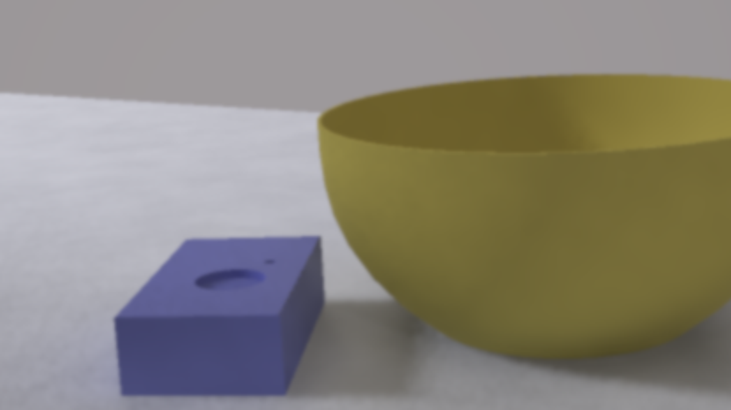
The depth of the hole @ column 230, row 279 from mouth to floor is 0.4 centimeters.
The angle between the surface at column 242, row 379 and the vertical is 0 degrees.
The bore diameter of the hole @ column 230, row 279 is 3.1 centimeters.
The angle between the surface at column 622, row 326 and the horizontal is 48 degrees.
